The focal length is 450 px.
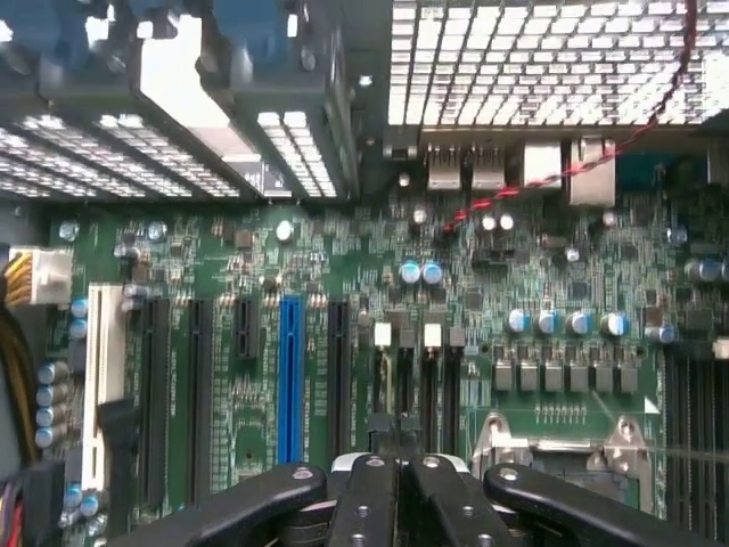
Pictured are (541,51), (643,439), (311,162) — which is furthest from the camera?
(643,439)

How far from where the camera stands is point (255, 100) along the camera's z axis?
9.7cm

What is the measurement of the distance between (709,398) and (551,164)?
119 mm

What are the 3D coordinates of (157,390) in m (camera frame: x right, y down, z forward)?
(-0.090, 0.049, 0.196)

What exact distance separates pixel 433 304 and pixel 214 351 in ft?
0.325

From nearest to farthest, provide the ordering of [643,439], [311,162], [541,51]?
[541,51] < [311,162] < [643,439]

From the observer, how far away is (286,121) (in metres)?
0.109

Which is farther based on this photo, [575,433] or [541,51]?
[575,433]

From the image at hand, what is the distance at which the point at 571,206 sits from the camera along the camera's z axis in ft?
0.555

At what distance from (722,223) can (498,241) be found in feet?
0.322

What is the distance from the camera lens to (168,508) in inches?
7.78

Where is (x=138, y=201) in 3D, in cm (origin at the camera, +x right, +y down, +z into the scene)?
(-10.1, -3.5, 19.9)

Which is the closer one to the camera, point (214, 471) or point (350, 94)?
point (350, 94)

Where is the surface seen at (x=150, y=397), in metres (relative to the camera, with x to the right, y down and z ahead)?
(-0.092, 0.051, 0.192)

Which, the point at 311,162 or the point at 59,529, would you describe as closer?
the point at 311,162

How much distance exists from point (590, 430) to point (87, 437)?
21.3cm

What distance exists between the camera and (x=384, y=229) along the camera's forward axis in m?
0.198

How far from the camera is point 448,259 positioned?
19.7 centimetres

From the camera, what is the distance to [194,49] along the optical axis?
9.2 centimetres

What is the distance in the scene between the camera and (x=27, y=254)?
0.180m

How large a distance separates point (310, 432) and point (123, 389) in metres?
0.085

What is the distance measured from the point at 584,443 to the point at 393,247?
0.379 ft

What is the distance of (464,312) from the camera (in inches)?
7.69
